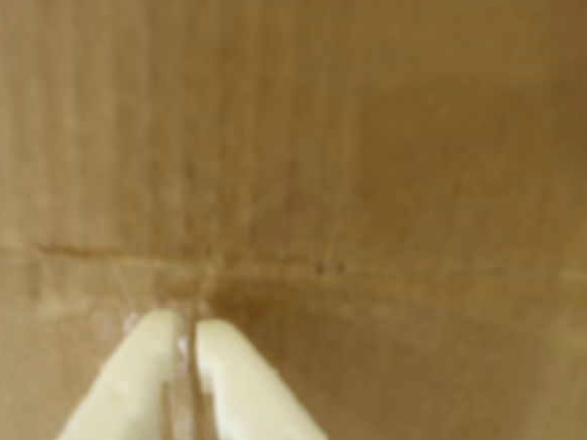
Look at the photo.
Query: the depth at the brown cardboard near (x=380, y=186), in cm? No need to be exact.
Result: Around 9 cm.
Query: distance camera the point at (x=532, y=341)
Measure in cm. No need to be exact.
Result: Around 10 cm.
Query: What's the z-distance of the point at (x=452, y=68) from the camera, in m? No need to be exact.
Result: Around 0.09 m.
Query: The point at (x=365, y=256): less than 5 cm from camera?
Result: Nope.
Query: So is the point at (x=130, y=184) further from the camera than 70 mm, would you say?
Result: Yep.
